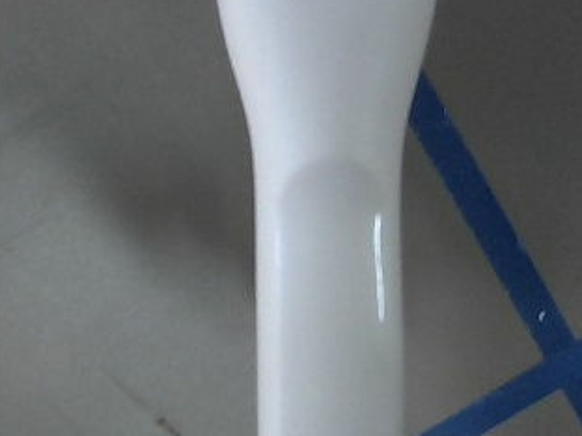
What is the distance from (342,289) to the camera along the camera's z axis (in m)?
0.138

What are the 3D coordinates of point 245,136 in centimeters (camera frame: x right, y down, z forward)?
(-1.2, -2.1, 21.8)

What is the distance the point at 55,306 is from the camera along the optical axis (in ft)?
0.734

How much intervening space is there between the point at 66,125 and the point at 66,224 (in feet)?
0.083

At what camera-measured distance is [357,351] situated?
0.452ft

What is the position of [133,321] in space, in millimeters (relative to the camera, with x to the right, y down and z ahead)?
(-42, 27, 227)

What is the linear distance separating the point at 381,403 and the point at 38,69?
0.405ft

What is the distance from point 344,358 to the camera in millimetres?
137

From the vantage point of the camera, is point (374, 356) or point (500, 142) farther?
point (500, 142)

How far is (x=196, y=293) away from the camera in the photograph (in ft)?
0.743

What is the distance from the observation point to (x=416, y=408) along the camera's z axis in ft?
0.787

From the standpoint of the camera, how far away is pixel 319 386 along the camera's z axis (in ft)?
0.449

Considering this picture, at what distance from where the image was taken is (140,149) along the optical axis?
21.7 centimetres

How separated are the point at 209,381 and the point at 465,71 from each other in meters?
0.106

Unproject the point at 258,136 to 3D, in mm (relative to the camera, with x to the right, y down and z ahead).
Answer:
(-6, -14, 149)

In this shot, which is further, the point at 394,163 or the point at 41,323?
the point at 41,323

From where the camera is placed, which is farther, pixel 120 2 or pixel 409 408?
pixel 409 408

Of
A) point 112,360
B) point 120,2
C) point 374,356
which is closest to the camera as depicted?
point 374,356

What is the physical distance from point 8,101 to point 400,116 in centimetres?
10.9

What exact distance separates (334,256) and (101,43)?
0.332 ft

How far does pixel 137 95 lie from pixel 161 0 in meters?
0.024

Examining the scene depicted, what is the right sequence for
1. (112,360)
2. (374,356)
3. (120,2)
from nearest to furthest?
1. (374,356)
2. (120,2)
3. (112,360)

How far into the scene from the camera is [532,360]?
0.240 m
